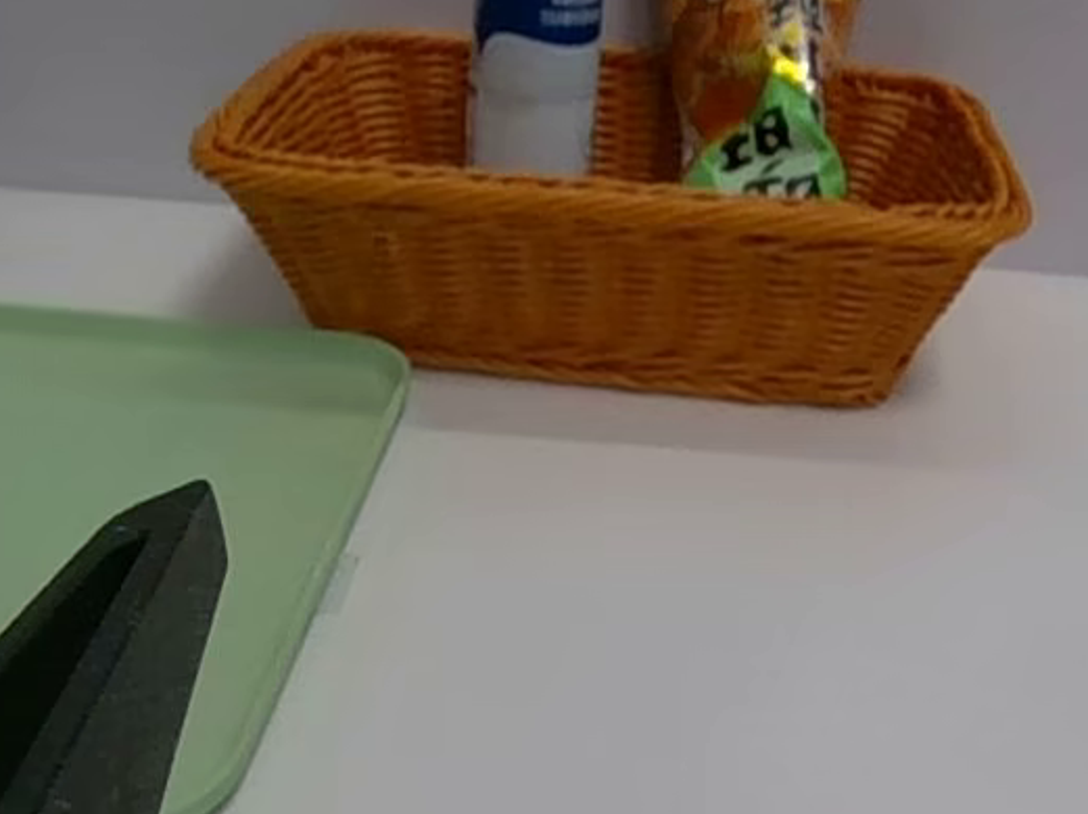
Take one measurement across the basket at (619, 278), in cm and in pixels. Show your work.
Physical span ≈ 25.2 cm
Edges: (223, 186), (988, 250)
Apparent span = √((988 − 223)² + (250 − 186)²) = 768 px
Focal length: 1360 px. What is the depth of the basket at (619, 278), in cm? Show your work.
Depth = focal length × physical span / apparent span = 1360 × 25.2 / 768 = 44.6 cm
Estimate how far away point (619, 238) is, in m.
0.46
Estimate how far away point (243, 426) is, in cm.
47.4
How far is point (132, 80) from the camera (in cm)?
62.5
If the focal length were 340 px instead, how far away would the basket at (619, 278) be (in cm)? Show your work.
Depth = focal length × physical span / apparent span = 340 × 25.2 / 768 = 11.2 cm
